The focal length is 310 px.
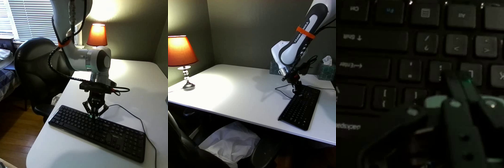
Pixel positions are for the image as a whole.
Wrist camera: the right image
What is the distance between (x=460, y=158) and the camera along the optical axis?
0.297ft

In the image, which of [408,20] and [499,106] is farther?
[408,20]

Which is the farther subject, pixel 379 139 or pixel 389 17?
pixel 389 17

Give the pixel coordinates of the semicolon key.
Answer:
(435, 71)

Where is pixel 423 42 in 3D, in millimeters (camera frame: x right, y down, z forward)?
(2, -27, 196)

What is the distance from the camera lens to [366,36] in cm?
19.7

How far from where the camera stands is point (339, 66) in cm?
19.2

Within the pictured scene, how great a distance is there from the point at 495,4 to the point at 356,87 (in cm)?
10.7

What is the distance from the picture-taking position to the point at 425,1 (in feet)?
0.67

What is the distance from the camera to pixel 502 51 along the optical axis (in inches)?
7.81

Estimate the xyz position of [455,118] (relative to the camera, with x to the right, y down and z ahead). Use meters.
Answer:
(0.013, 0.013, 0.118)

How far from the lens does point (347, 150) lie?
0.321 ft

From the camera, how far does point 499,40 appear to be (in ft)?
0.66

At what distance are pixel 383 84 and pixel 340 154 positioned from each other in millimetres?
98

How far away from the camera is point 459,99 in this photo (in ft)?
0.44

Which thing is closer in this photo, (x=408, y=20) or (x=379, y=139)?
(x=379, y=139)

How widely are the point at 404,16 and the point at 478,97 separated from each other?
0.290 feet

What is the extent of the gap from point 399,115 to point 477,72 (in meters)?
0.09
